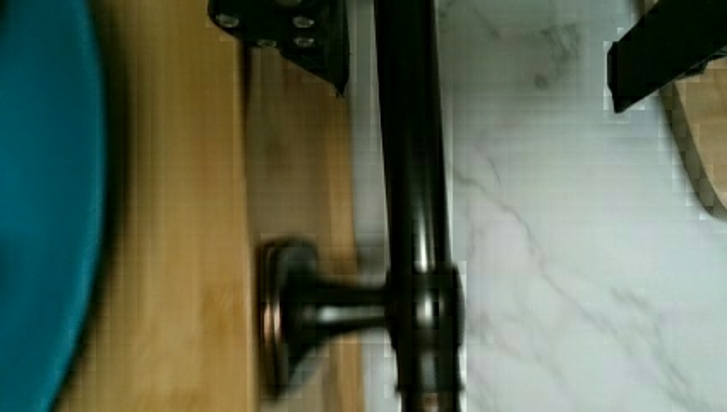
1. Depth of the spot at pixel x=559, y=79 from the viewer? Answer in a sentence.
The distance between the lens and the spot at pixel x=559, y=79 is 10.0 inches.
2. Tell me the distance from the viewpoint to the spot at pixel x=681, y=84. Answer in a sentence.
From the viewpoint of this photo, the spot at pixel x=681, y=84 is 9.0 inches away.
3. What is the distance between the camera and the spot at pixel x=396, y=340? Answer in a sentence.
The camera depth at the spot at pixel x=396, y=340 is 7.0 inches.
4. Please report the distance between the lens and the spot at pixel x=522, y=299. Answer in a sentence.
From the lens, the spot at pixel x=522, y=299 is about 10.1 inches away.
5. Need depth of the spot at pixel x=43, y=339 from the camera. Answer in a sentence.
In camera coordinates, the spot at pixel x=43, y=339 has a depth of 5.5 inches.
